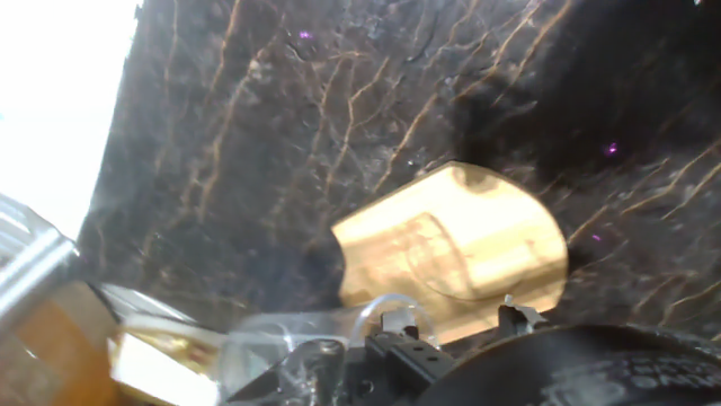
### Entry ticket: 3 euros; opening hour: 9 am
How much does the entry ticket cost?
The entry ticket costs 3 euros.

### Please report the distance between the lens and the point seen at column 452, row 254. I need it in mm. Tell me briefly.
That's 413 mm.

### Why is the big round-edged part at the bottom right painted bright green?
It isn't green; that part at the bottom right is black.

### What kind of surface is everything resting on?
A dark, marble-look surface with brownish veins

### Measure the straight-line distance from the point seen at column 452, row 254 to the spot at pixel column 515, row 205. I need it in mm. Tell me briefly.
Roughly 66 mm.

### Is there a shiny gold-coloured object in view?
Yes, there is a shiny gold-coloured object near the middle.

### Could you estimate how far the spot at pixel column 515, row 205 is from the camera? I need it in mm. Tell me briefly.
That's 378 mm.

